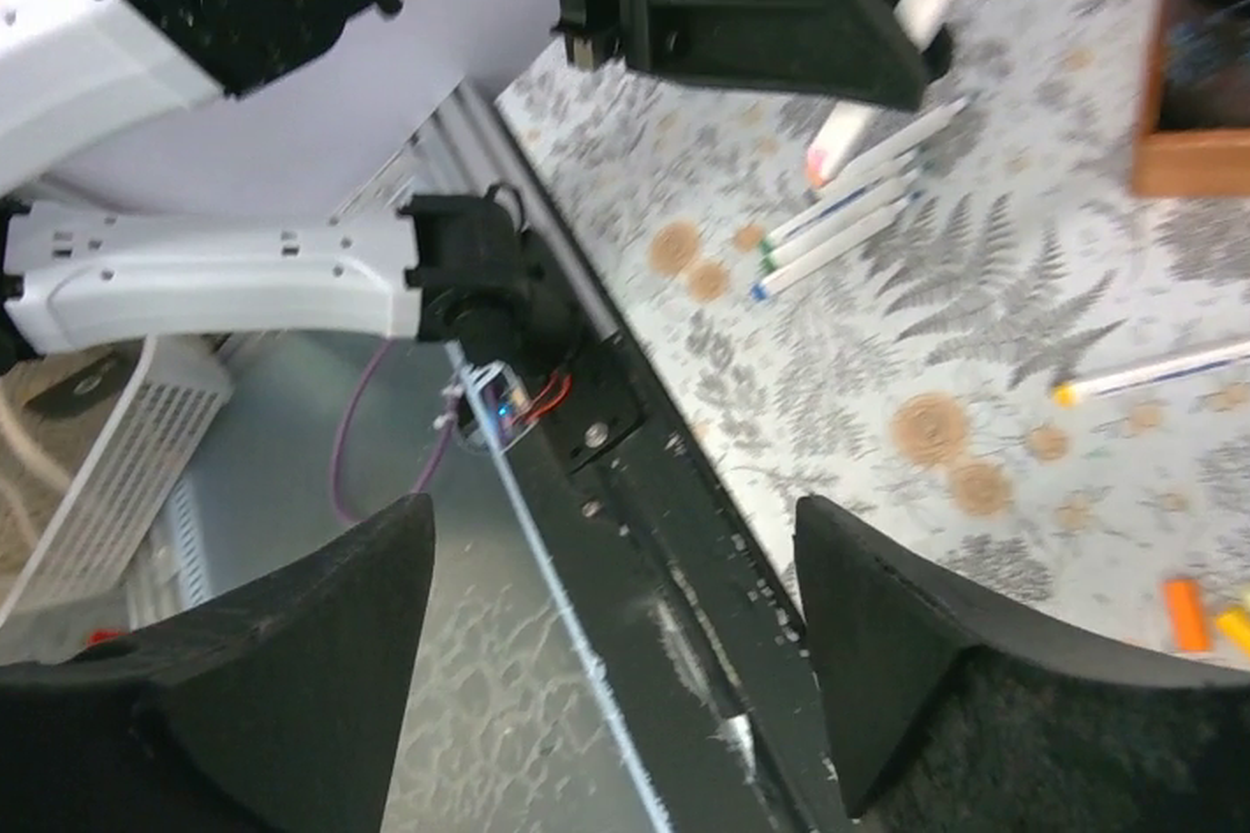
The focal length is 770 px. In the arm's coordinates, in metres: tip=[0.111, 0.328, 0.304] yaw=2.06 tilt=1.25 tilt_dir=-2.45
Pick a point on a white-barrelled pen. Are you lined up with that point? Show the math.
White-barrelled pen: pixel (789, 273)
Where the gripper would land if lowered vertically: (918, 606)
Error right in the image ≈ -0.051 m
Error up in the image ≈ 0.202 m
Image right, in the arm's axes = (cos(yaw), sin(yaw)) = (cos(2.06), sin(2.06)) = (-0.470, 0.883)
Image up, in the arm's axes = (-sin(yaw), cos(yaw)) = (-0.883, -0.470)
Move = error right × image right + error up × image up = -0.051 × (-0.470, 0.883) + 0.202 × (-0.883, -0.470) = (-0.154, -0.140) m
New position = tip + move = (0.111, 0.328) + (-0.154, -0.140) = (-0.043, 0.188) m
Length of the move = √((-0.154)² + (-0.140)²) = 0.208 m
Lined up (within 0.02 m)? 0.208 ≥ 0.02, so no
